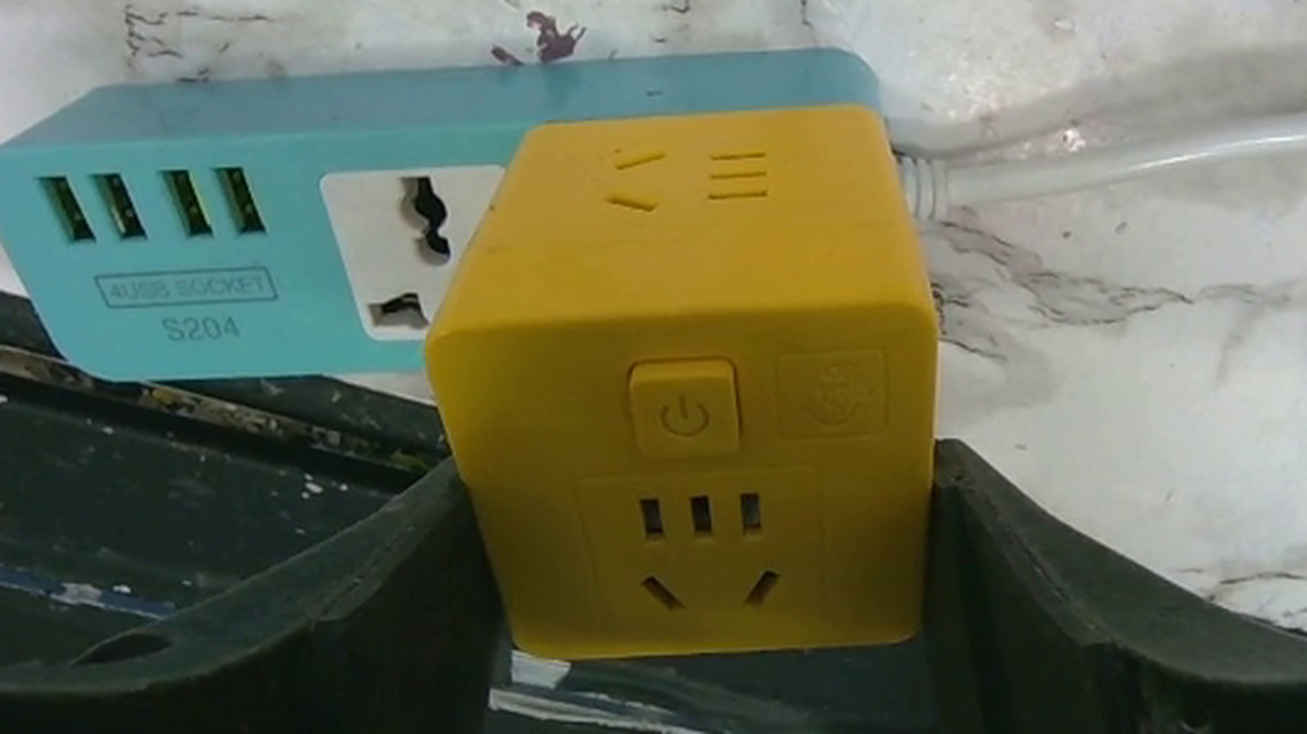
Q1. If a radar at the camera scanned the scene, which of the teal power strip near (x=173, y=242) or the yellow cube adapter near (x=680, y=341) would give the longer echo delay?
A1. the teal power strip

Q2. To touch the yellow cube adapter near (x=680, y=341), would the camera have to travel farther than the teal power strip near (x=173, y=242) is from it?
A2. no

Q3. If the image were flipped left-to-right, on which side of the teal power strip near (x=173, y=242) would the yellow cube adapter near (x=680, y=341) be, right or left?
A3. left

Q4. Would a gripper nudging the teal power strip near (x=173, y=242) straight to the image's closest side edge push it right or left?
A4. left

